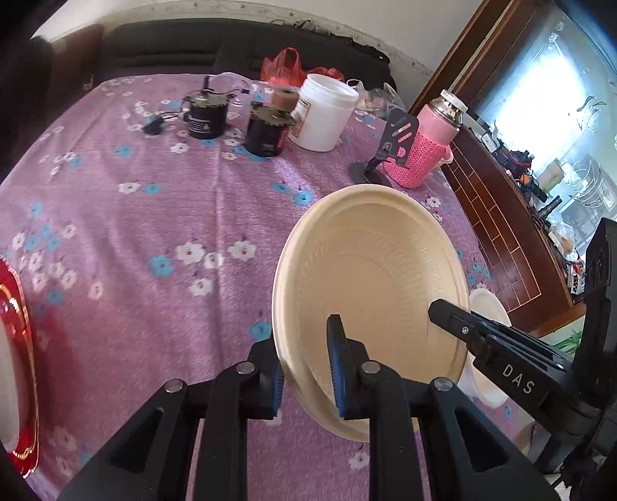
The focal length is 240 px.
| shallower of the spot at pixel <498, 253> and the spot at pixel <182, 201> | the spot at pixel <182, 201> |
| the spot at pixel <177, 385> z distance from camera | 6 cm |
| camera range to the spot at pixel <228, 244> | 22 cm |
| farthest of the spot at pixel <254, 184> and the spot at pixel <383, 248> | the spot at pixel <254, 184> |
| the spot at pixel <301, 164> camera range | 31 cm |
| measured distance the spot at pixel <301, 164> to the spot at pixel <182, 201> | 17 cm |
